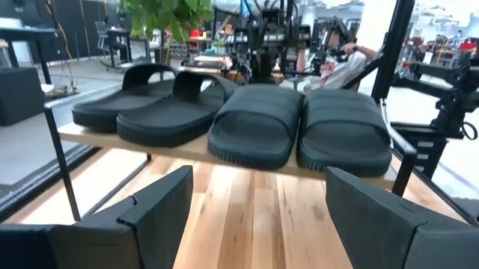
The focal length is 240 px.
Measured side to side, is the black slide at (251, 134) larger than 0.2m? no
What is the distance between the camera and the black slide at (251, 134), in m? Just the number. 0.264
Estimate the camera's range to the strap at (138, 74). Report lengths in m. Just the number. 0.422
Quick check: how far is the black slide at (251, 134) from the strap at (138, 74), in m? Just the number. 0.269
